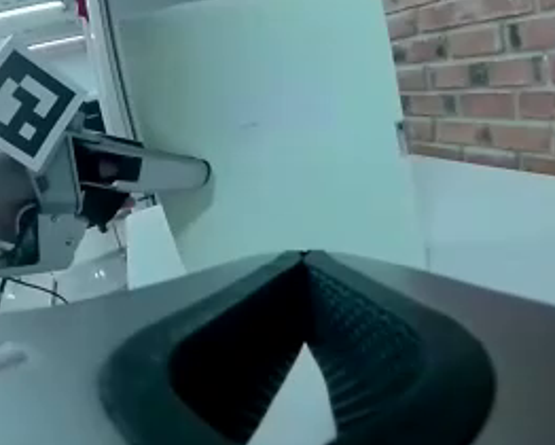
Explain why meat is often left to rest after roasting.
Resting lets the juices redistribute so the meat stays moist when it is cut.
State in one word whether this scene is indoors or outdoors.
Indoors
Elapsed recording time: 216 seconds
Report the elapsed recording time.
216 seconds
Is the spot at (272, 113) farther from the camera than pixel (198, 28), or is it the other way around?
the spot at (272, 113)
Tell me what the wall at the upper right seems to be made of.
The wall seems to be made of reddish bricks.
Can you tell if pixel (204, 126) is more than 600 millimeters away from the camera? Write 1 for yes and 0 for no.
0
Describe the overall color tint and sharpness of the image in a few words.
Slightly blurry with a greenish tint.
